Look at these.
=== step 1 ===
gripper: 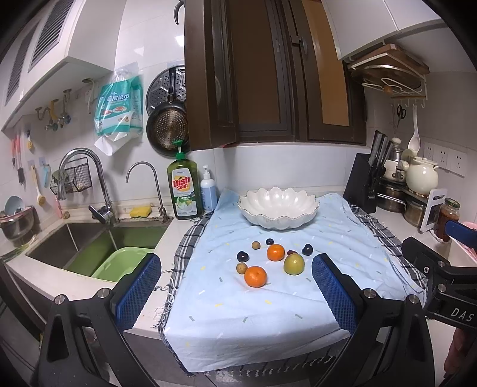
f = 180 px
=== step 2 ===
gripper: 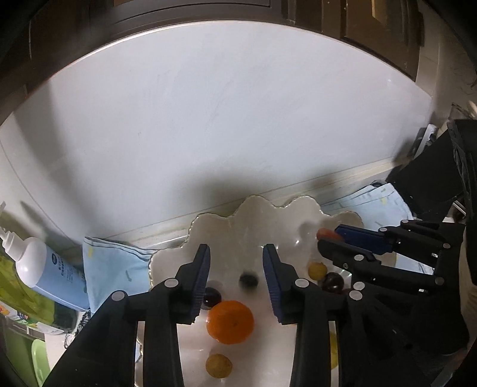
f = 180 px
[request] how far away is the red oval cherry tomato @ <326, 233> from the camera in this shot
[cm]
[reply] 15.0 cm
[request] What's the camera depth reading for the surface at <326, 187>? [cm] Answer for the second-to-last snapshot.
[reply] 77.7 cm
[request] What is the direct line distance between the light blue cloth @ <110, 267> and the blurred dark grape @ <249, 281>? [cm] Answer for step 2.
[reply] 17.3 cm
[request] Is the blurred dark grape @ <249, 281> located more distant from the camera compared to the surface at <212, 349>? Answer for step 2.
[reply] yes
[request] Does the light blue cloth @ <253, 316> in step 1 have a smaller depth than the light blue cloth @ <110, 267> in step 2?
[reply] no
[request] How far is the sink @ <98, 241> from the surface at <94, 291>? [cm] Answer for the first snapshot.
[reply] 39.9 cm
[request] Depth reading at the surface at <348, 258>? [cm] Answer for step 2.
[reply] 11.0 cm
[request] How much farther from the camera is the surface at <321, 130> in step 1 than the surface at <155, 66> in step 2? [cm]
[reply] 65.5 cm
